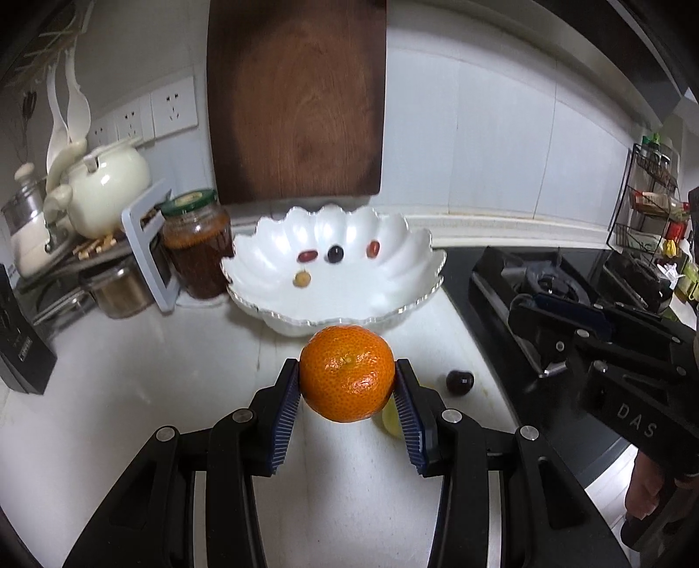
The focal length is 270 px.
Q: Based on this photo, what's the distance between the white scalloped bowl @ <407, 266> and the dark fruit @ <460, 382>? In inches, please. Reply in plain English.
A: The actual distance between the white scalloped bowl @ <407, 266> and the dark fruit @ <460, 382> is close to 7.7 in.
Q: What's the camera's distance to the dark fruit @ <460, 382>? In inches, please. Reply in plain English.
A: In camera coordinates, the dark fruit @ <460, 382> has a depth of 9.3 in.
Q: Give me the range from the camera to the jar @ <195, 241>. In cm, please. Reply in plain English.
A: Relative to the camera, the jar @ <195, 241> sits at a depth of 29.7 cm.
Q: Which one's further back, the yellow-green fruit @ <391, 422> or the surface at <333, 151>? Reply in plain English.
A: As for the yellow-green fruit @ <391, 422> and the surface at <333, 151>, the farther away is the surface at <333, 151>.
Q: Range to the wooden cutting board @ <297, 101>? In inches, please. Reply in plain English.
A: The camera sees the wooden cutting board @ <297, 101> at a depth of 12.2 in.
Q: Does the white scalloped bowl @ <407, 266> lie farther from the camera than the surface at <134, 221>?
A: Yes
